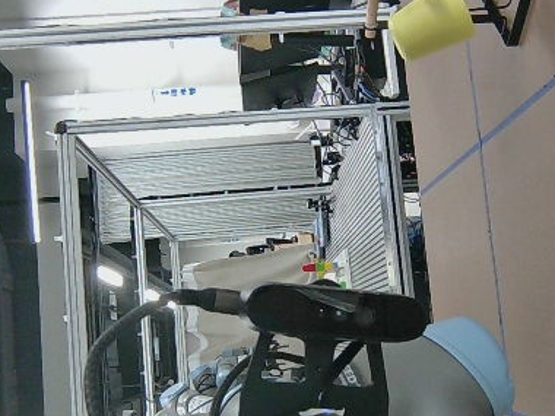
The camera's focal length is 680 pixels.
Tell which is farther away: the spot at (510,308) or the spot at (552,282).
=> the spot at (510,308)
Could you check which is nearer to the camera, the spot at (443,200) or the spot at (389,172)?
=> the spot at (443,200)
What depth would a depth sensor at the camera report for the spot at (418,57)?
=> around 81.7 centimetres
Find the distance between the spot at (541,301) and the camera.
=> around 82.5 centimetres
